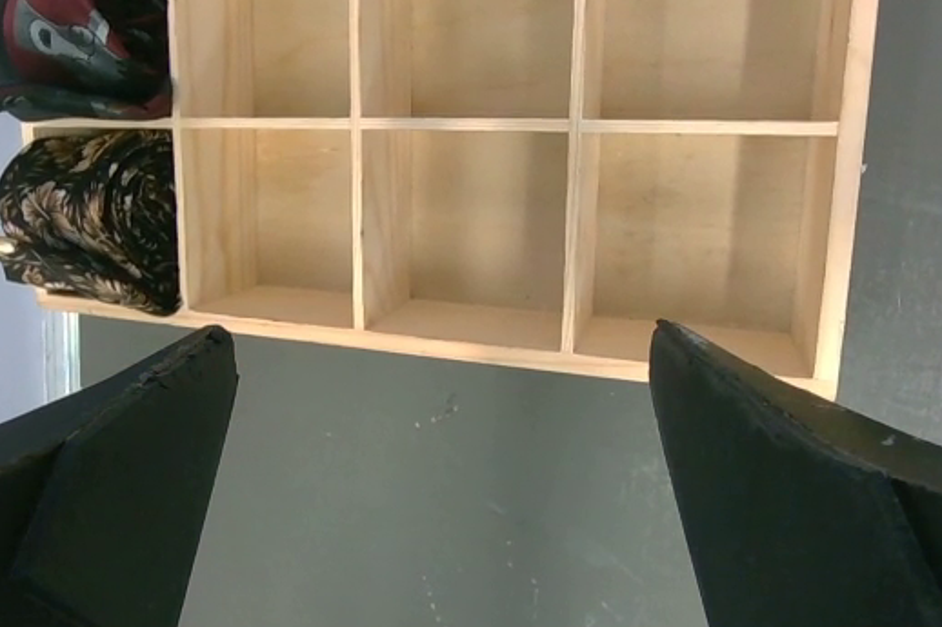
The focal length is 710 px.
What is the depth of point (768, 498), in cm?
9.4
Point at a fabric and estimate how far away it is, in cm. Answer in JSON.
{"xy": [71, 29], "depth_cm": 24.8}
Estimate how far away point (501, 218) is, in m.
0.285
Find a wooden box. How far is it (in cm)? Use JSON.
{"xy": [475, 166], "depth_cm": 28.5}
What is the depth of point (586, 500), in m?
0.292
